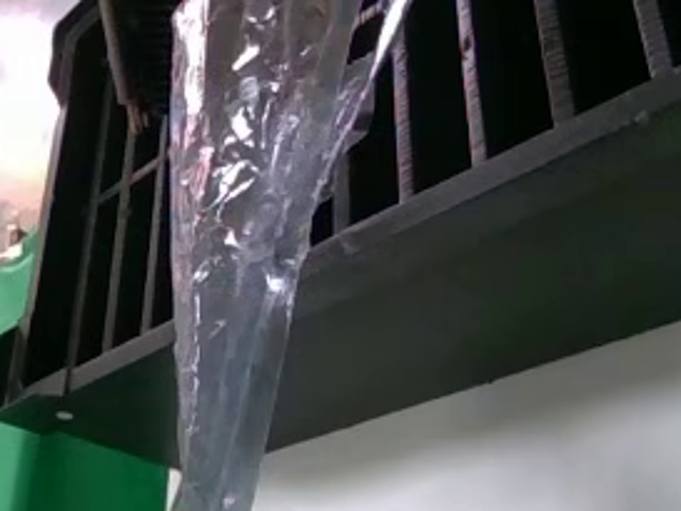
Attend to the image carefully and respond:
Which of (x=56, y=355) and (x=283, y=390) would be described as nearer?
(x=283, y=390)

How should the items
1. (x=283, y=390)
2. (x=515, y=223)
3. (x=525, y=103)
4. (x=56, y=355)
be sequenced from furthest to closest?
(x=56, y=355) > (x=283, y=390) > (x=525, y=103) > (x=515, y=223)

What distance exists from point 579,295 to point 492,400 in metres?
0.097

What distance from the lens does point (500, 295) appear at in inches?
17.99

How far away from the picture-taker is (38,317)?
609mm

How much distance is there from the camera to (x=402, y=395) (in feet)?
1.824

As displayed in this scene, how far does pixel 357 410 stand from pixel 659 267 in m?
0.201

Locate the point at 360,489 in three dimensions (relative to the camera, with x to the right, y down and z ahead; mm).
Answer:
(10, 134, 570)

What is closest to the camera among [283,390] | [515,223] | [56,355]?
[515,223]

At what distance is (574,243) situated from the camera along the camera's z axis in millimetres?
416

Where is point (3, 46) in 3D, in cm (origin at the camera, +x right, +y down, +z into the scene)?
(-135.7, -85.4, 381.0)

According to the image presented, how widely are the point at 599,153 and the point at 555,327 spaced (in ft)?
0.479

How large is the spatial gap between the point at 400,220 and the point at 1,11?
4026mm

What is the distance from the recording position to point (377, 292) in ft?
1.485

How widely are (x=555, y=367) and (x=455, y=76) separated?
0.502 feet

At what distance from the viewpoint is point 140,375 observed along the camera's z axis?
20.58 inches

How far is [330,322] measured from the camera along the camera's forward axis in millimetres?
478

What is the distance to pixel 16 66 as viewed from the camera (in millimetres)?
3618

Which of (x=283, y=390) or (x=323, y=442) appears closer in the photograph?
(x=283, y=390)

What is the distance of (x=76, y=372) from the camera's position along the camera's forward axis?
1.773 feet

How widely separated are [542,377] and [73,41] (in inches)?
16.79

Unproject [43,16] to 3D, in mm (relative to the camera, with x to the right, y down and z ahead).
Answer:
(-1113, -908, 3572)

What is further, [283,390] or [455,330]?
[283,390]
